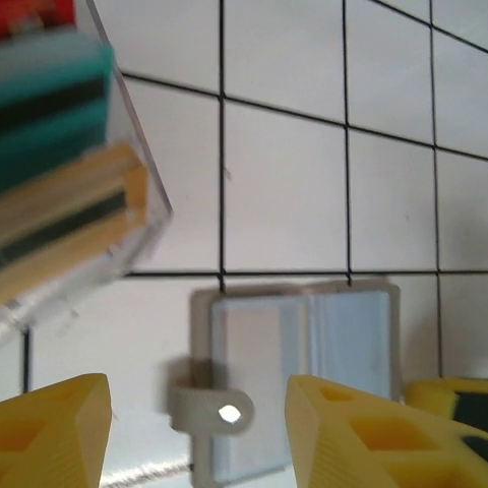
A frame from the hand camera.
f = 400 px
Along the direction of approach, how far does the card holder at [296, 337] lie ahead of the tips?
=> 11.7 centimetres.
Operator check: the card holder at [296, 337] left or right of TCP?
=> Right.
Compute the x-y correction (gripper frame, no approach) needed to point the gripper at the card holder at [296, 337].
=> 5.8 centimetres right and 7.9 centimetres down.
